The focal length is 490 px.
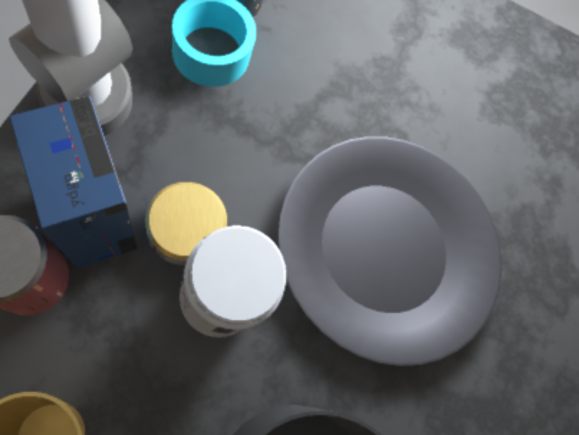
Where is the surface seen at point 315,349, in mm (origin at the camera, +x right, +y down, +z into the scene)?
(26, 139, 534)

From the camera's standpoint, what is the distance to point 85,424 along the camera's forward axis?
0.46 metres

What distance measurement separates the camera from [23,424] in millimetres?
444

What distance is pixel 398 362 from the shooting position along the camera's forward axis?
20.74 inches

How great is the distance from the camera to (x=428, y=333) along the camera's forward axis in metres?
0.56

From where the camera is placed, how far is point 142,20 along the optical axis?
0.59 meters

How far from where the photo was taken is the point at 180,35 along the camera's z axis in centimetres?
54.7

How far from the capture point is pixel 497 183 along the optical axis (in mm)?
648

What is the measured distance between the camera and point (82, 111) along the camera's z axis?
14.81 inches

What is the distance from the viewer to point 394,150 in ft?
1.98

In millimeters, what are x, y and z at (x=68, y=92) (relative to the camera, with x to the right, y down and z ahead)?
(-204, -115, 433)
